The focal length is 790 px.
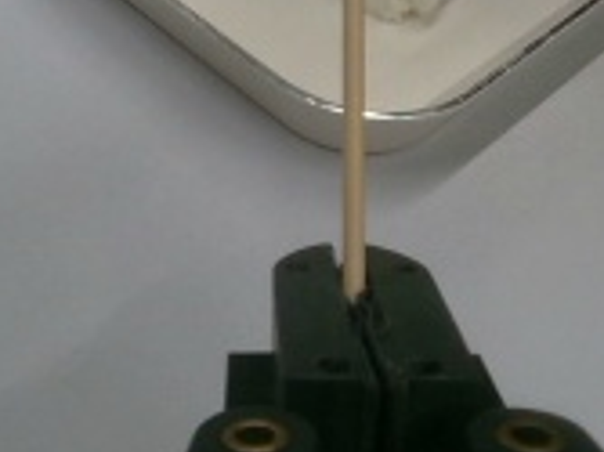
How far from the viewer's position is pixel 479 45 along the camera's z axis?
211mm

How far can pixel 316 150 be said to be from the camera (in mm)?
182

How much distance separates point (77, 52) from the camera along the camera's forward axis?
19.1 centimetres

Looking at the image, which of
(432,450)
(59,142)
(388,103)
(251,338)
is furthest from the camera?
(388,103)

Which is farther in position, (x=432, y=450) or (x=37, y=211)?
(x=37, y=211)

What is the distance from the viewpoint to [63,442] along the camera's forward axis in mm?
132

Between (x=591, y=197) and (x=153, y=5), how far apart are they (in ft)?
0.366

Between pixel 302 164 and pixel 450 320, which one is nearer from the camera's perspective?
pixel 450 320

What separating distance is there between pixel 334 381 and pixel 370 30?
147 mm

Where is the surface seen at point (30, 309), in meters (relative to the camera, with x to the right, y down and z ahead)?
(-0.052, 0.016, 0.147)

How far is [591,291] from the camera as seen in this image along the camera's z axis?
16.9 centimetres

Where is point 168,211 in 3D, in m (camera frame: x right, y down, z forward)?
(-0.028, -0.003, 0.165)

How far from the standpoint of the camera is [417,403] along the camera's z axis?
0.076 meters

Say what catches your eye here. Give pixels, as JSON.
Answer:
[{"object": "tray", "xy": [504, 66]}, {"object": "thin wooden skewer", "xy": [356, 52]}]

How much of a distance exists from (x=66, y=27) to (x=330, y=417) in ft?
0.491

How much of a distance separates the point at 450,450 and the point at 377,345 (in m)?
0.014

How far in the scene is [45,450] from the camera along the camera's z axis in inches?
5.13

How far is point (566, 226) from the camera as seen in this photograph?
0.179 m
